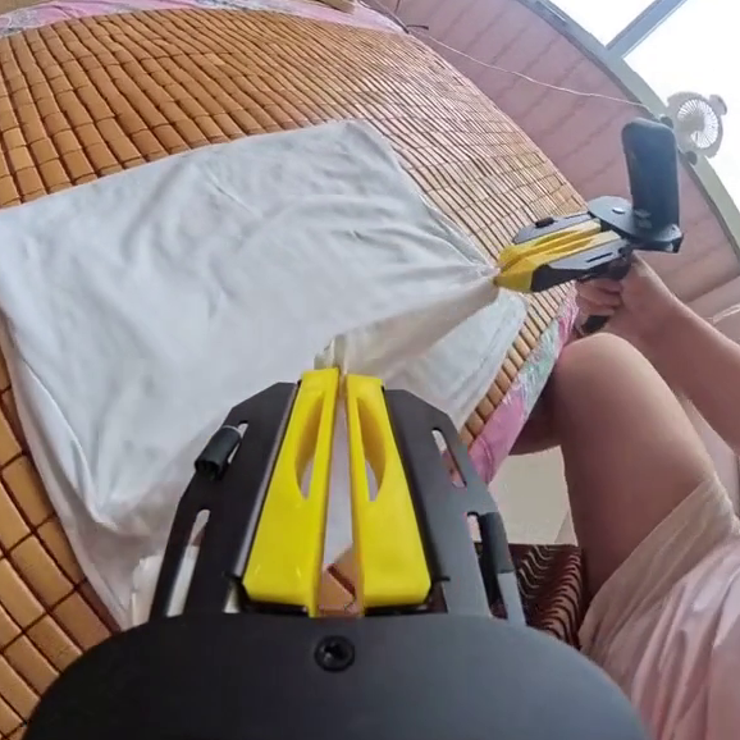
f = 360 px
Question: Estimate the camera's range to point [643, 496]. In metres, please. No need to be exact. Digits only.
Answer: 0.35

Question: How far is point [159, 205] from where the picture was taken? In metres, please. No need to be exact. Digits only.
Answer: 0.26

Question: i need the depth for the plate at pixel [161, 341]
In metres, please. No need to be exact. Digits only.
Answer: no plate in this image

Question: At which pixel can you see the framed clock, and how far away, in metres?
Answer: can't see any framed clock

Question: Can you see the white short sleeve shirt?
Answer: yes

